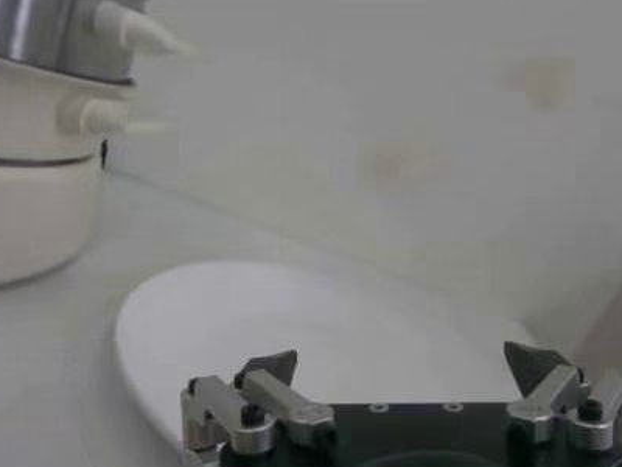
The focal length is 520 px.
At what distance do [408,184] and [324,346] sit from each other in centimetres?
34.9

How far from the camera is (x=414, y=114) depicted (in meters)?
0.690

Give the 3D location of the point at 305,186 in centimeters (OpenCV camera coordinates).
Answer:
(-0.5, -6.5, 71.9)

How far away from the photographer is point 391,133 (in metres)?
0.697

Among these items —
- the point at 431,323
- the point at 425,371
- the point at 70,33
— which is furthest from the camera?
the point at 431,323

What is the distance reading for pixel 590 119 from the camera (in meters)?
0.673

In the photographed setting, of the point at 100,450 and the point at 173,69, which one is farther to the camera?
the point at 173,69

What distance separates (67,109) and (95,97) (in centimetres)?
2.0

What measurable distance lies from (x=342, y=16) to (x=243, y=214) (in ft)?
0.965

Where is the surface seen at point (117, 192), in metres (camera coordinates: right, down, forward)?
(-0.231, -0.050, 0.661)

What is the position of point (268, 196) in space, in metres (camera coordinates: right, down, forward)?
(-0.056, -0.050, 0.726)

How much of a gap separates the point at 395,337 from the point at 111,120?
29.8 centimetres

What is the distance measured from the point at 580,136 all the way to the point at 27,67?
0.651m

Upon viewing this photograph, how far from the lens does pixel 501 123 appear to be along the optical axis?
2.243 ft

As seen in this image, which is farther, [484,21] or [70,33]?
[484,21]

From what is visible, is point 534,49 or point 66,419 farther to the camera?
point 534,49

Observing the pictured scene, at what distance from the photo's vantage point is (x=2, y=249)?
0.353 meters

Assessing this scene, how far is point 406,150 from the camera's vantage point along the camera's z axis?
700 millimetres

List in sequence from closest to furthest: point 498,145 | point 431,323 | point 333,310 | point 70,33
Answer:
point 70,33
point 333,310
point 431,323
point 498,145

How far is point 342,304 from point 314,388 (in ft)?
0.505

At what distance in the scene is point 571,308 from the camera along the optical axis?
73.0cm

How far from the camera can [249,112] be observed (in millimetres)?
704

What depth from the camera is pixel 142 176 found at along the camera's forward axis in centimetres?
73.1
